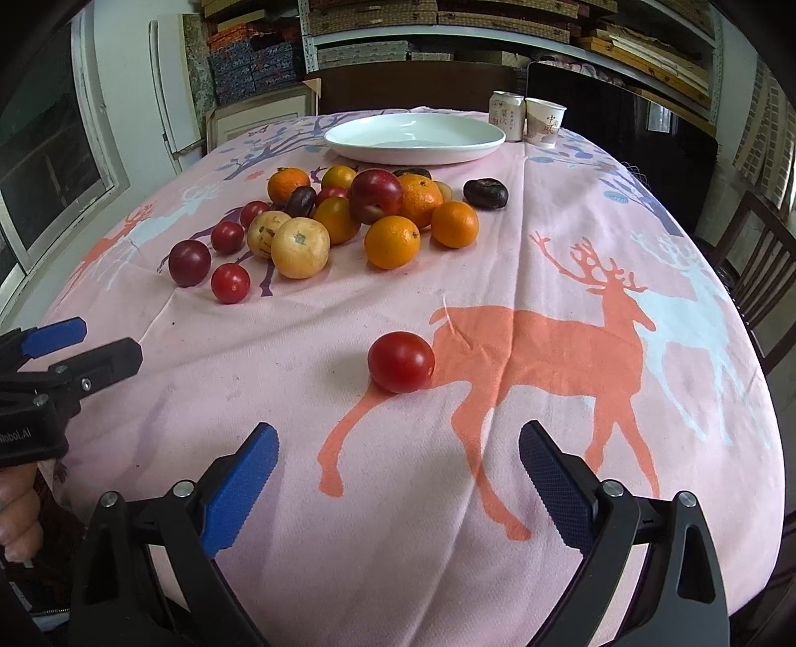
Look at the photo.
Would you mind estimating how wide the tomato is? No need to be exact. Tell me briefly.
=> Roughly 0.03 m.
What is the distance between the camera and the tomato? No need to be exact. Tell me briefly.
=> Approximately 0.13 m.
